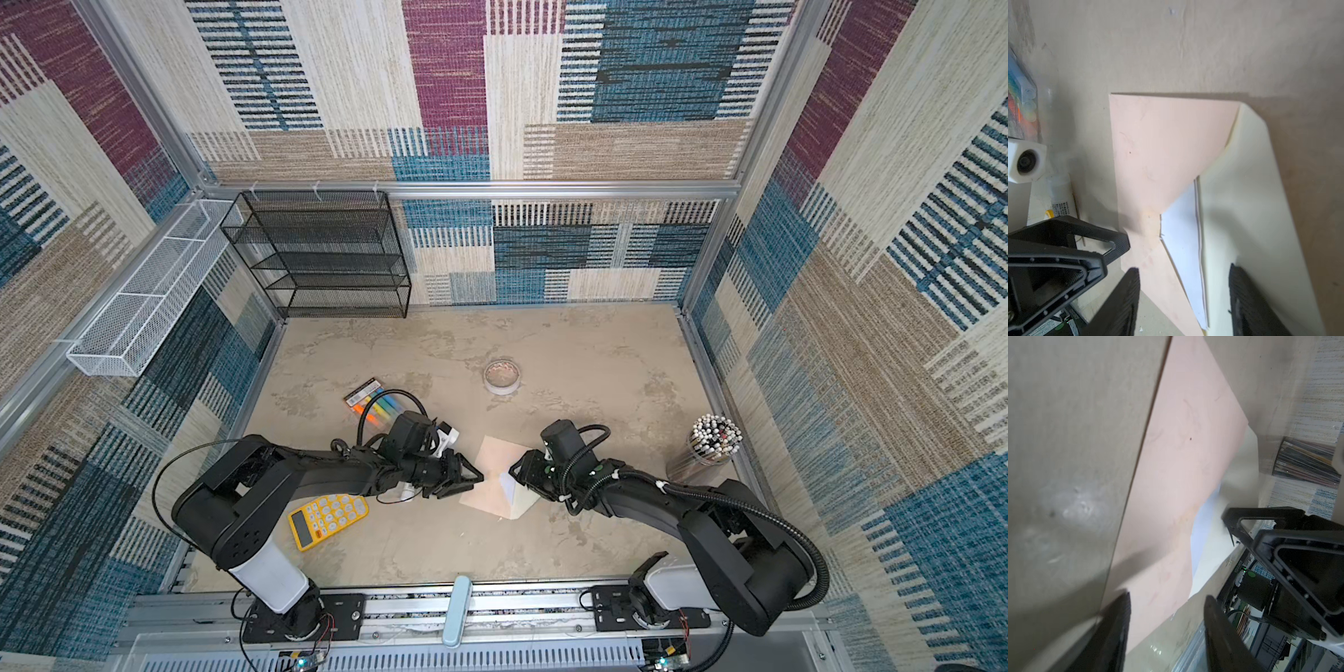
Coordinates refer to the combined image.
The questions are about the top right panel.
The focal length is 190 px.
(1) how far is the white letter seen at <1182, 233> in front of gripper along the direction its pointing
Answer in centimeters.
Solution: 3.4
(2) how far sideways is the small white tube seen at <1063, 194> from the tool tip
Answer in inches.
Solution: left by 5.9
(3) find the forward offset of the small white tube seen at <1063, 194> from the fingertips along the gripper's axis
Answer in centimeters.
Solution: 14.3
